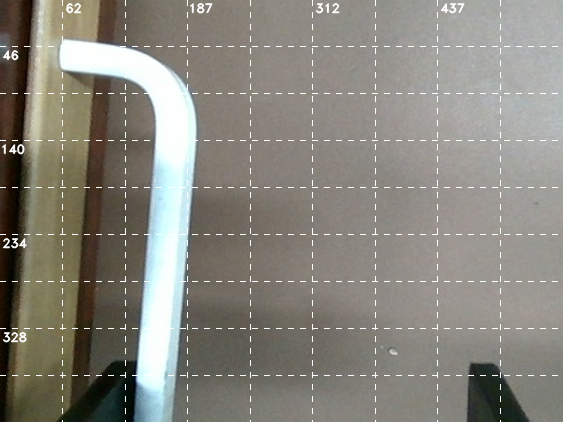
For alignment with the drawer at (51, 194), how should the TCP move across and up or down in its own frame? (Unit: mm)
Move 62 millimetres to the left and 62 millimetres up to align with the drawer at (51, 194).

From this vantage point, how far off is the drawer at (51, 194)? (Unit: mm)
Somewhere near 136 millimetres.

